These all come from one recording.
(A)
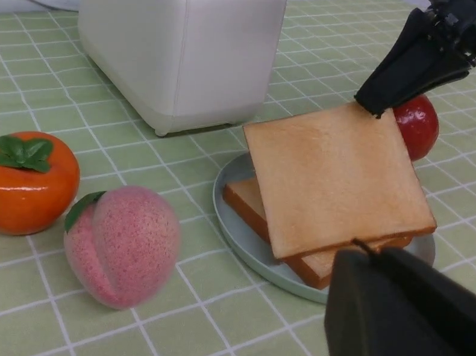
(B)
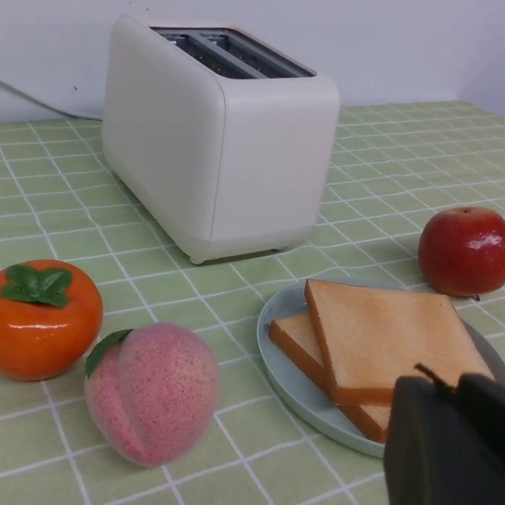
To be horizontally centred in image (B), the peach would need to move right.
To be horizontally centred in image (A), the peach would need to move right.
